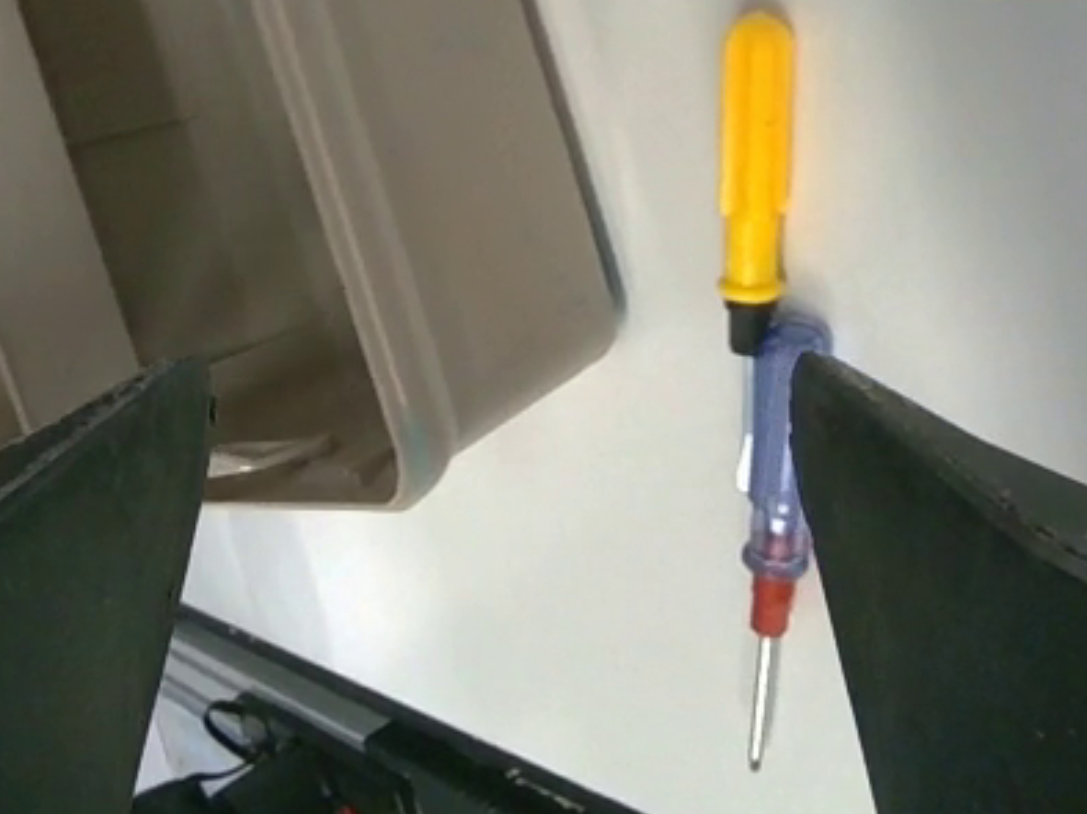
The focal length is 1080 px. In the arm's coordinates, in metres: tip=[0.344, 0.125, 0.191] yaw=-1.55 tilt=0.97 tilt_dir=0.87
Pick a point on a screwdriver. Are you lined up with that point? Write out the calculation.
Screwdriver: pixel (757, 249)
Where the gripper would land if lowered straight down: (1030, 174)
Error right in the picture: about -0.068 m
Error up in the picture: about -0.033 m
Picture right, in the arm's axes = (cos(yaw), sin(yaw)) = (cos(-1.55), sin(-1.55)) = (0.021, -1.000)
Picture up, in the arm's axes = (-sin(yaw), cos(yaw)) = (1.000, 0.021)
Move = error right * picture right + error up * picture up = -0.068 * (0.021, -1.000) + (-0.033) * (1.000, 0.021) = (-0.034, 0.067) m
Target = tip + move = (0.344, 0.125) + (-0.034, 0.067) = (0.310, 0.192) m
Distance to move = sqrt((-0.034)^2 + 0.067^2) = 0.075 m
Lined up (within 0.02 m)? 0.075 >= 0.02, so no
